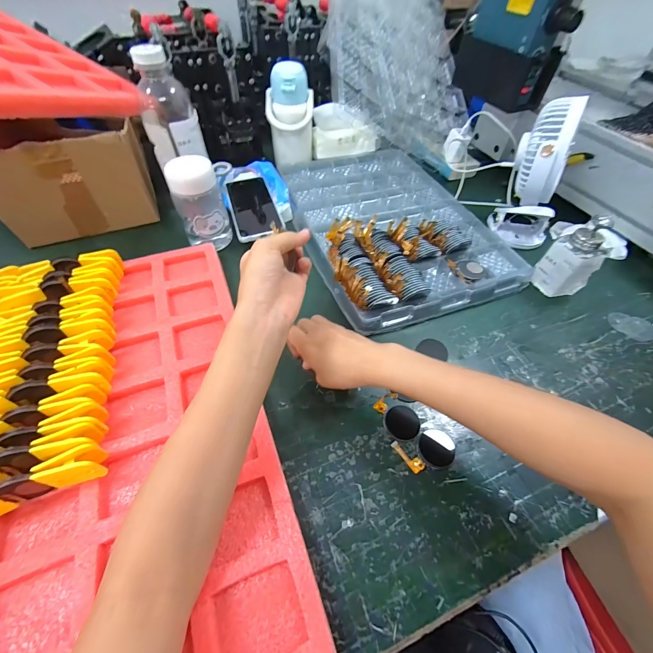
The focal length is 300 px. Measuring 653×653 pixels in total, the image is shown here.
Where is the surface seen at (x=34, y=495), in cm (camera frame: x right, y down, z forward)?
(-25.3, 14.7, 26.2)

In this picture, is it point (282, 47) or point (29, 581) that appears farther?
point (282, 47)

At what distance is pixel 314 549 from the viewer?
0.275 meters

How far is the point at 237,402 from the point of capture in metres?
0.236

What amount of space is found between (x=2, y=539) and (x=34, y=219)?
44.8cm

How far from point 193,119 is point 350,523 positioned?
0.585 metres

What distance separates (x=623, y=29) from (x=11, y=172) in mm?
1349

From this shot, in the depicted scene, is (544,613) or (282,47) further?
(282,47)

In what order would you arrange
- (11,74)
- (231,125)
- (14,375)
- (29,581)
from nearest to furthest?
(29,581) → (14,375) → (11,74) → (231,125)

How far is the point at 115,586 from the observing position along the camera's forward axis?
189 mm

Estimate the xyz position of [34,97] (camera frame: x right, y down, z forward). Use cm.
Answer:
(-35.6, -28.0, 36.8)

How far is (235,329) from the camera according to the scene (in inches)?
9.60

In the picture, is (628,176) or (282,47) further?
(282,47)

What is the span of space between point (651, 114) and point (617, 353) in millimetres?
414

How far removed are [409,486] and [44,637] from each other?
1.029 feet

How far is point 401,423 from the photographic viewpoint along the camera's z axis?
34.5cm

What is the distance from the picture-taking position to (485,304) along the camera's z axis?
0.453 meters

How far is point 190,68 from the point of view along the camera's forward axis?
1.711ft

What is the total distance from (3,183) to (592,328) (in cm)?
86.9

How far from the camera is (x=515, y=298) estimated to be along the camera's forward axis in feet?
1.545

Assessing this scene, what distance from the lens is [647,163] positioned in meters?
0.479

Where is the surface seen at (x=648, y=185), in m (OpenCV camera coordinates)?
(0.517, -0.227, 0.485)

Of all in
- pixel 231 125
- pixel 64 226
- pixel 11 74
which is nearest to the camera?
pixel 11 74
